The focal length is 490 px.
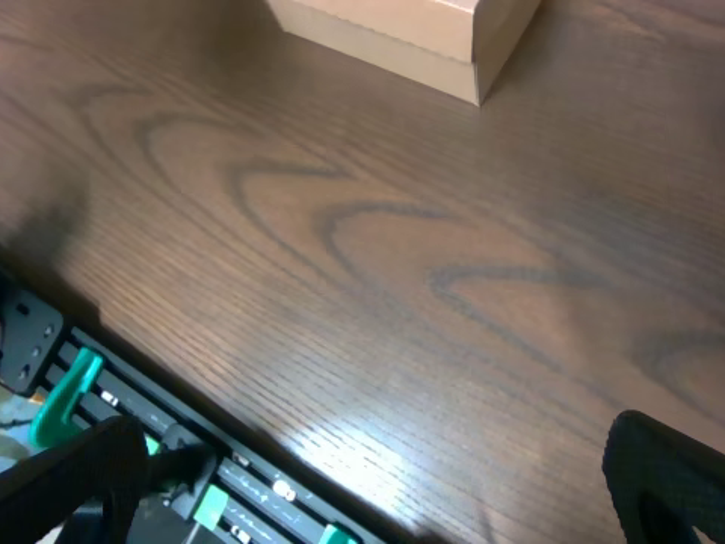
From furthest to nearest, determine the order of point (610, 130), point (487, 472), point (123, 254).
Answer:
point (123, 254), point (610, 130), point (487, 472)

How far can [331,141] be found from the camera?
0.39 metres

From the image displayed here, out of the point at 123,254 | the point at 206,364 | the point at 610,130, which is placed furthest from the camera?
the point at 123,254

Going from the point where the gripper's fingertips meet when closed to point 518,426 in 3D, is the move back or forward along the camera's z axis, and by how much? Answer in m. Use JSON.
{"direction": "forward", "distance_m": 0.216}

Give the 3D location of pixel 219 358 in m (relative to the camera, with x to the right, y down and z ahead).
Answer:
(-0.109, 0.066, 0.376)

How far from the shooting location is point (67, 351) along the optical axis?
393mm

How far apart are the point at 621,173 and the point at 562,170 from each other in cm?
3.8

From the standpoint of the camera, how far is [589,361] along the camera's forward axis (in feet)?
1.01

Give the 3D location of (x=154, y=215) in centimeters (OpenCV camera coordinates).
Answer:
(-17.8, -4.9, 42.2)

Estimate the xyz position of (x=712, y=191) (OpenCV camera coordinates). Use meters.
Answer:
(0.226, -0.052, 0.310)

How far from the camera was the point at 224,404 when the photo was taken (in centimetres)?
36.7

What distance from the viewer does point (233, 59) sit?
1.426ft

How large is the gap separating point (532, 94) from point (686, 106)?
10.1 centimetres

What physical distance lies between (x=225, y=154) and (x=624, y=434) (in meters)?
0.39

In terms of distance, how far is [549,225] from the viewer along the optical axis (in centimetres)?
33.2

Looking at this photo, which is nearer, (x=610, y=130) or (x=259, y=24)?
(x=610, y=130)

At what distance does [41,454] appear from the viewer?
0.07 m

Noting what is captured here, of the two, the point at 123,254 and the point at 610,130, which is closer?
the point at 610,130

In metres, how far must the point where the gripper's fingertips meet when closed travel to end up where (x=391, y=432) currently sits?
0.25

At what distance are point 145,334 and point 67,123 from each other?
235mm

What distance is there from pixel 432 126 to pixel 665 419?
0.822 ft

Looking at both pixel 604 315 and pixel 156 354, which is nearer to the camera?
pixel 604 315

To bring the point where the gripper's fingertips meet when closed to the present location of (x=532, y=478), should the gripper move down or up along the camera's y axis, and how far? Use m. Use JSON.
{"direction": "down", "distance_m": 0.094}

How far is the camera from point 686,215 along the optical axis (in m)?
0.31

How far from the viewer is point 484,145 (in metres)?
0.36

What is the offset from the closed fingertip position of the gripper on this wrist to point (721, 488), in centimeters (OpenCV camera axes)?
(4.7, -0.5, -3.1)

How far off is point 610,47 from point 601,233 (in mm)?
141
